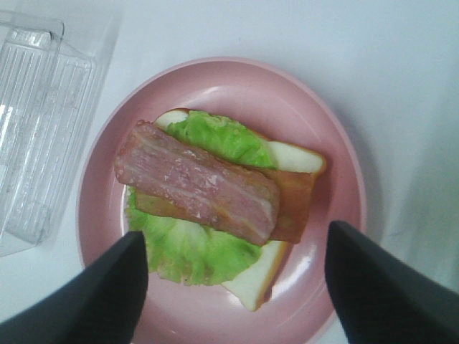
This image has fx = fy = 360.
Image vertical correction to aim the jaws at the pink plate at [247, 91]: up
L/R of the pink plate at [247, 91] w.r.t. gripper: right
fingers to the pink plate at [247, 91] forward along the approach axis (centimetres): 15
